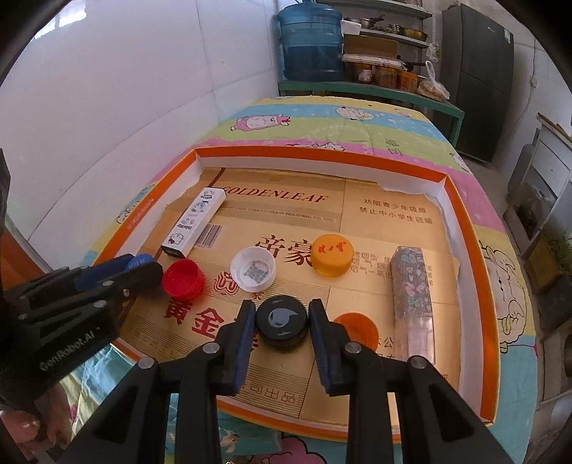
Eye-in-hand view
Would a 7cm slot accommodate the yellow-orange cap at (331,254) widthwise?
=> Yep.
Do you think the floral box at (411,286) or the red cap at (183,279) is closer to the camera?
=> The floral box.
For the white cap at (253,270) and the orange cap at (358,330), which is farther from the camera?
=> The white cap.
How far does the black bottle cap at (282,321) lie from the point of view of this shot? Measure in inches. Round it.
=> 4in.
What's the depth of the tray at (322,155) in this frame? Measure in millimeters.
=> 214mm.
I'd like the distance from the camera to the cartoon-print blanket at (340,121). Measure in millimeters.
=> 358mm.
